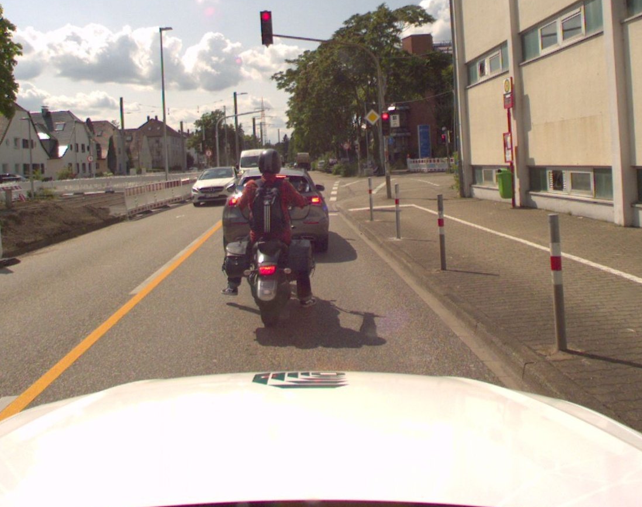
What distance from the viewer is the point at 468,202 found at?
16.2 m

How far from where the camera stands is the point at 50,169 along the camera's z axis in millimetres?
70974

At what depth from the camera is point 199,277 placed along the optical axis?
7.68m

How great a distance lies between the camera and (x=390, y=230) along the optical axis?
11346 millimetres

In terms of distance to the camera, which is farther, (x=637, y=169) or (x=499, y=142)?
(x=499, y=142)

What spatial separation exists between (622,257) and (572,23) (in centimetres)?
869

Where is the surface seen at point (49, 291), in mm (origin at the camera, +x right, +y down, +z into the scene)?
(-3517, 465, 7315)

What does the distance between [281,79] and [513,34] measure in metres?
59.4

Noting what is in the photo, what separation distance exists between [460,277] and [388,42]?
53090mm

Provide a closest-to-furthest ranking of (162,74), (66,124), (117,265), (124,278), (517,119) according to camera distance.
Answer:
(124,278) < (117,265) < (517,119) < (162,74) < (66,124)

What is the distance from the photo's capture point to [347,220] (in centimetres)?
1503

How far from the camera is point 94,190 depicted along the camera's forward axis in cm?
3920

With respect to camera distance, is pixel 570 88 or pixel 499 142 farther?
pixel 499 142

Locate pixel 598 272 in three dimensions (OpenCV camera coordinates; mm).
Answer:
(3079, 166, 6655)

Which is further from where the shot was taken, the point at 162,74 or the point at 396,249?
the point at 162,74

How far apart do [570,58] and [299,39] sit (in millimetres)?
10084

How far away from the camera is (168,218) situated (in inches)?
690

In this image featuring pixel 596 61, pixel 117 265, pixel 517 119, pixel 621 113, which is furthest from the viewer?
pixel 517 119

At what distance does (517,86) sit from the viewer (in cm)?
1382

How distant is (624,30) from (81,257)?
10.2 meters

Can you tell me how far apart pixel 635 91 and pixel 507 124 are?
5397 mm

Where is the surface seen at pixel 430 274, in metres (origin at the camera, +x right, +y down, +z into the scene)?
(1.32, 0.21, 7.22)

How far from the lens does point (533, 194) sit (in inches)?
544
